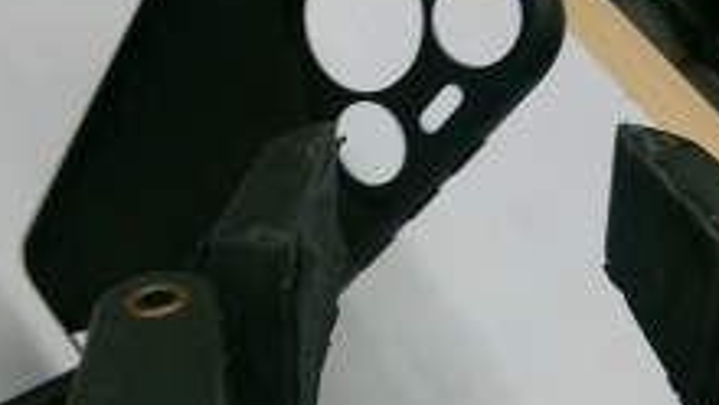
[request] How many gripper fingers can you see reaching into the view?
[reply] Two gripper fingers.
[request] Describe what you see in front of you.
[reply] A black phone case with rounded camera cutouts lies on a white surface. Your dark gripper fingers reach in from the bottom and the right, with the left one overlapping the case. A strip of light wood-colored material shows in the upper right corner.
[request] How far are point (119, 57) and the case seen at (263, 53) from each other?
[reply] I'd say 0.039 meters.
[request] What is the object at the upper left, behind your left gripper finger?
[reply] It is a black phone case with cutouts in it.
